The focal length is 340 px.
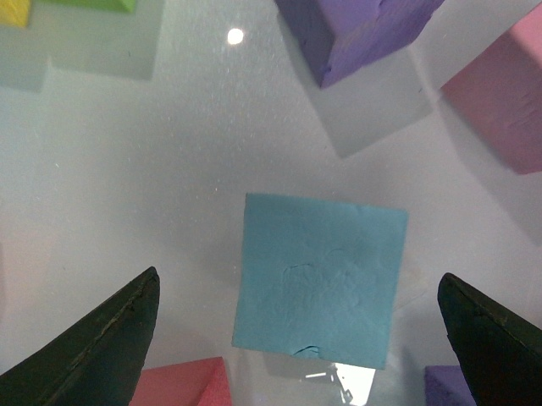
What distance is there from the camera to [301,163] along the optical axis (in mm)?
190

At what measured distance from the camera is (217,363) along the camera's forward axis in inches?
6.89

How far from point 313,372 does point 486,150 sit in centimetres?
15.5

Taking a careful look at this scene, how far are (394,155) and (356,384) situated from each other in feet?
0.416

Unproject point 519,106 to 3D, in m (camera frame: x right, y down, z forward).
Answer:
(0.108, -0.044, 0.146)

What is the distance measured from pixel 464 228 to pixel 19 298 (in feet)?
0.834

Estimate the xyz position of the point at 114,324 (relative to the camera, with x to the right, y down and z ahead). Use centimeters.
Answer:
(-3.5, 2.6, 7.4)

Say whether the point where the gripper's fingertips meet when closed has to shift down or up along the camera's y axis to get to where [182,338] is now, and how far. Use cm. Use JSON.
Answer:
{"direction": "down", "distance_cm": 5.1}

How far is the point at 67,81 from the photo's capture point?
197 millimetres

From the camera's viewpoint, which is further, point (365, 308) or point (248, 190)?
point (248, 190)

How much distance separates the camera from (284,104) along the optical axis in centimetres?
19.2

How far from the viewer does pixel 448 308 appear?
9.6cm

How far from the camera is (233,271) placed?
188mm

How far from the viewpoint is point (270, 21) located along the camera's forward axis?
0.194 meters

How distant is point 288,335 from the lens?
124 millimetres

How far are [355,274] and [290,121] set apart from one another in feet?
0.334

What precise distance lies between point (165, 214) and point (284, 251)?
9.4cm

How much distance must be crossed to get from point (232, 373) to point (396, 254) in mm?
118

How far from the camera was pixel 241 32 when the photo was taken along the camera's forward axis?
0.194m

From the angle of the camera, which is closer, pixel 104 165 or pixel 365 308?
pixel 365 308

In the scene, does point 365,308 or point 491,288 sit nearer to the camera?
point 365,308

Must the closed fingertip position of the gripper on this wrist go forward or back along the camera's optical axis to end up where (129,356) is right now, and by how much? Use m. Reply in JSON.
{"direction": "back", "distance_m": 0.019}

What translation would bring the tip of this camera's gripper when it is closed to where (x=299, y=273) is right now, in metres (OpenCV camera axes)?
(0.002, 0.002, 0.024)

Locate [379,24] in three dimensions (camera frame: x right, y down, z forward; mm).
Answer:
(44, -75, 137)

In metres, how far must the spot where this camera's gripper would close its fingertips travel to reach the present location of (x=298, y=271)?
0.024
